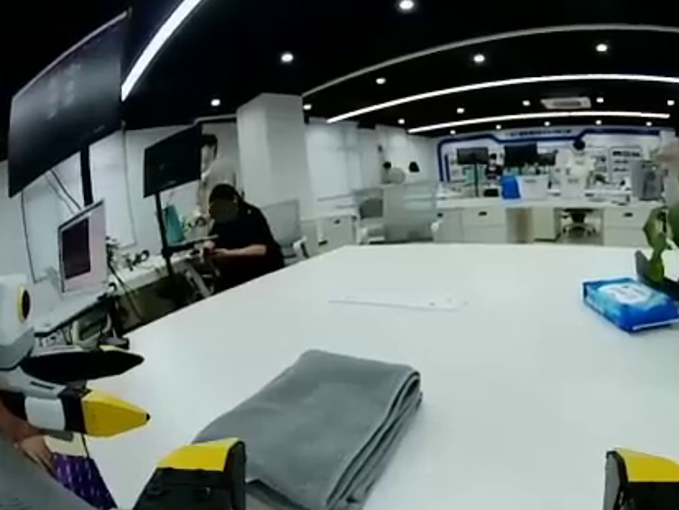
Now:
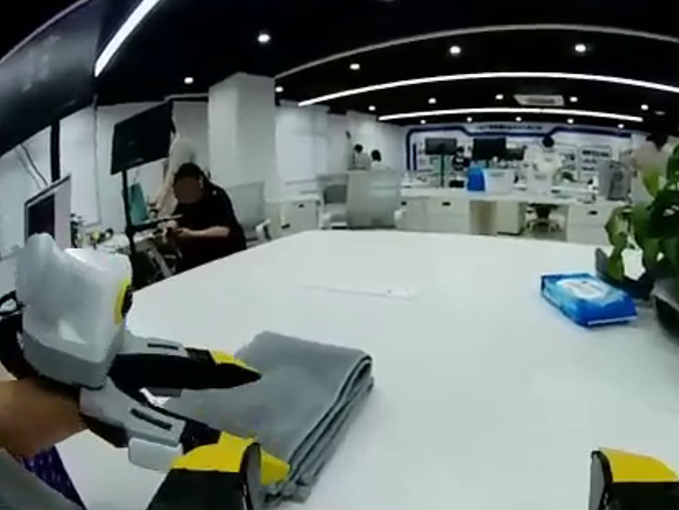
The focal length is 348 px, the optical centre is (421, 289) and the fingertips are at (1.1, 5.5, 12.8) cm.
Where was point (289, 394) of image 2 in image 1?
[337, 412]
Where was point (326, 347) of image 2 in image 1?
[373, 364]
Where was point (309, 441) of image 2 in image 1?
[360, 458]
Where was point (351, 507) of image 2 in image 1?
out of view
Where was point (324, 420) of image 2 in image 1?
[375, 436]
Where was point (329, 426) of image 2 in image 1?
[380, 443]
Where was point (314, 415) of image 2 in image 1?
[364, 432]
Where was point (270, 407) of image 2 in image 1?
[318, 425]
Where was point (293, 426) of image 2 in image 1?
[342, 444]
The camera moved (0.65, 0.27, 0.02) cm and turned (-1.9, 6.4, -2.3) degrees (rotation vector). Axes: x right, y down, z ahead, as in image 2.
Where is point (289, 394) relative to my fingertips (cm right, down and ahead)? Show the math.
Same point in image 1: (337, 412)
Lens distortion: too large to triangulate
Estimated depth ≈ 28.8 cm
Right of the camera ≈ -11.8 cm
Down from the camera ≈ 9.4 cm
From the fingertips = (right, down, depth) - fingertips = (-11.8, 9.4, 28.8) - (1.1, 5.5, 12.8) = (-12.9, 3.9, 16.0) cm
If I closed now, would that point be between the fingertips? no
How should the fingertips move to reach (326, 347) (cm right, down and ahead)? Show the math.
Same point in image 1: (373, 364)
Lens distortion: small
With the camera's turn undone = (373, 364) rotated by (1.9, -6.4, 2.3) degrees = (330, 351)
Parallax in x = 330 - 326 = 4 px, too small to triangulate
Estimated depth ≈ 34.7 cm
Right of the camera ≈ -9.8 cm
Down from the camera ≈ 6.0 cm
From the fingertips = (right, down, depth) - fingertips = (-9.8, 6.0, 34.7) - (1.1, 5.5, 12.8) = (-10.9, 0.5, 21.9) cm
If I closed now, would that point be between the fingertips? no
